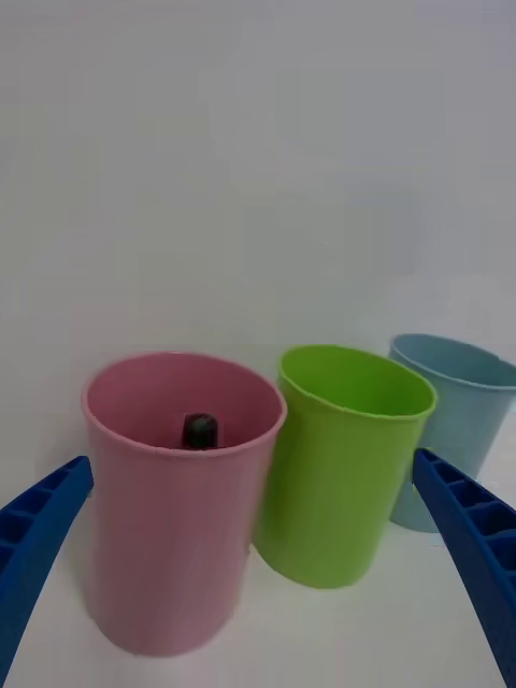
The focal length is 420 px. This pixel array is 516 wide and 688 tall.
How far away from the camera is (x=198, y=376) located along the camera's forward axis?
1.403 ft

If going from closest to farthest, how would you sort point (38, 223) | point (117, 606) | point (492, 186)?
point (117, 606)
point (38, 223)
point (492, 186)

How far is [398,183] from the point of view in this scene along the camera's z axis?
566 mm

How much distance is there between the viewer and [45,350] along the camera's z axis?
1.527ft

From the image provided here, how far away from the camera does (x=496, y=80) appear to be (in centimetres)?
56.3

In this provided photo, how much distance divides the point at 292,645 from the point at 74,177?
50.1 centimetres

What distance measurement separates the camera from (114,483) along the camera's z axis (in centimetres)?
29.7

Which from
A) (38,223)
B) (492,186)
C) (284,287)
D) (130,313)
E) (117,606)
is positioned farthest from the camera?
(492,186)

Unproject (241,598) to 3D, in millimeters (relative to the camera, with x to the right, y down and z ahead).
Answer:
(-15, 258, 429)

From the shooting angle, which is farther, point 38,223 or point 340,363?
point 340,363

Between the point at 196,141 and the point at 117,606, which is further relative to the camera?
the point at 196,141

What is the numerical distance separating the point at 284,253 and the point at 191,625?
1.339 feet

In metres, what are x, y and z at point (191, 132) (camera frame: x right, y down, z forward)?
(-0.069, -0.228, 0.448)

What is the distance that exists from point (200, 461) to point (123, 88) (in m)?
0.372

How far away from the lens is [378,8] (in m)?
0.471

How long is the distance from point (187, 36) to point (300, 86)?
132 millimetres

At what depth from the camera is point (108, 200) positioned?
44.1 centimetres

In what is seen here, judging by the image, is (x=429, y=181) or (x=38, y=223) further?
(x=429, y=181)

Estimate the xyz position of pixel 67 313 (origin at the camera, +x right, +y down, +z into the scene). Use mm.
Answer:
(-207, -36, 461)

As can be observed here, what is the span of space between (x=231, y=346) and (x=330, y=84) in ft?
1.097

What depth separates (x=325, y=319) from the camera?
23.89 inches

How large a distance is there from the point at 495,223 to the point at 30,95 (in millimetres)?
663

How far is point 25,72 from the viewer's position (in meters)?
0.378
